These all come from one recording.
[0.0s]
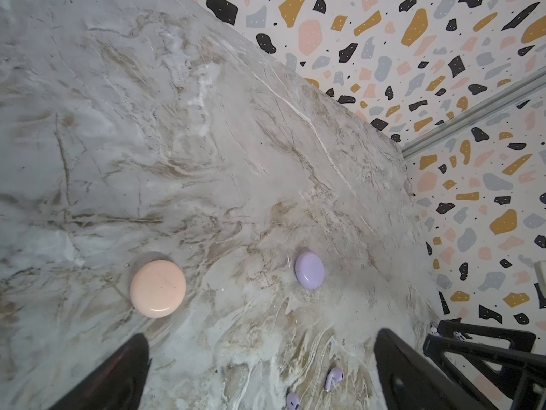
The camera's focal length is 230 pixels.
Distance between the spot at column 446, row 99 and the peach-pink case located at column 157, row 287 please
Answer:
About 30.8 inches
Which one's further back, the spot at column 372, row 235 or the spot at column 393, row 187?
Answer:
The spot at column 393, row 187
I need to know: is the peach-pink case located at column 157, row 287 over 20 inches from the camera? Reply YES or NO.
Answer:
NO
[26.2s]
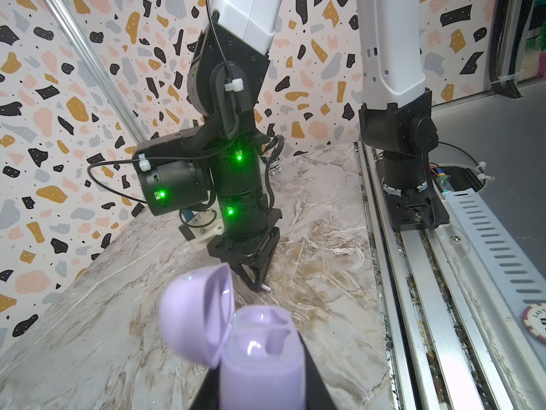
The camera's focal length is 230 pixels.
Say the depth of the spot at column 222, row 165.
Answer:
About 9.4 inches
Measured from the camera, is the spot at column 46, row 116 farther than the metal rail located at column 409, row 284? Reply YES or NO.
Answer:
YES
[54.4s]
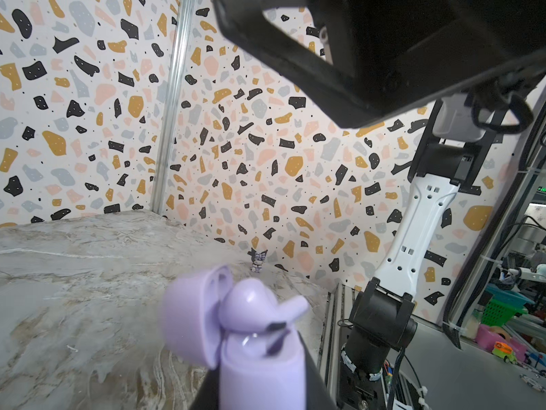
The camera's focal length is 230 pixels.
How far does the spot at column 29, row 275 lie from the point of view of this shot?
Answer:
About 14.7 inches
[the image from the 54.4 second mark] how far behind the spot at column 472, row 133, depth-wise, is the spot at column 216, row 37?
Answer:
About 18.1 inches
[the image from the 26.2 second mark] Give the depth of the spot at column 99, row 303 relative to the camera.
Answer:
About 17.8 inches
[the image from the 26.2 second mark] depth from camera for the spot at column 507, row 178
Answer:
About 14.2 inches
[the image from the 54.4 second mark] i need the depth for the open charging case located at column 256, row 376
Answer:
About 2.4 inches
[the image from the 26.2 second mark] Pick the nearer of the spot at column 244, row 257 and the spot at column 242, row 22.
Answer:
The spot at column 242, row 22
